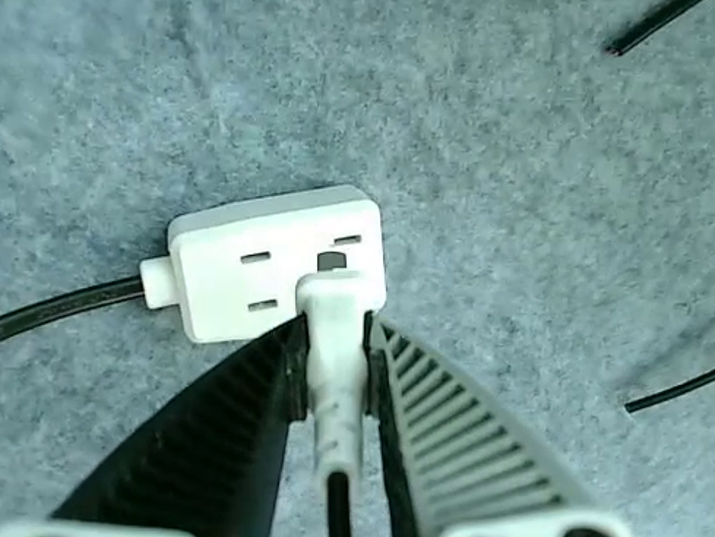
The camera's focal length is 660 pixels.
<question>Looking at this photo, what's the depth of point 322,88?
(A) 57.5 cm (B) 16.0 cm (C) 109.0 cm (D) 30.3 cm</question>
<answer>B</answer>
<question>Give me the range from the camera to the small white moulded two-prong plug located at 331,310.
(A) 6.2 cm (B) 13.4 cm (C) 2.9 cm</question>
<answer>B</answer>
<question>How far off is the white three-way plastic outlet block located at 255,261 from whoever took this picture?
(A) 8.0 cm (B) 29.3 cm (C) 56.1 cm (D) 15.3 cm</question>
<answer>D</answer>
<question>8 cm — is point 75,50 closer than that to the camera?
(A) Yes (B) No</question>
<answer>B</answer>
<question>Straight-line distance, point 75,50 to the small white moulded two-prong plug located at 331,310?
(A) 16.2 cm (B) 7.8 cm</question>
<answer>B</answer>
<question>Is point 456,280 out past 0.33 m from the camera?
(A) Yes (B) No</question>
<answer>B</answer>
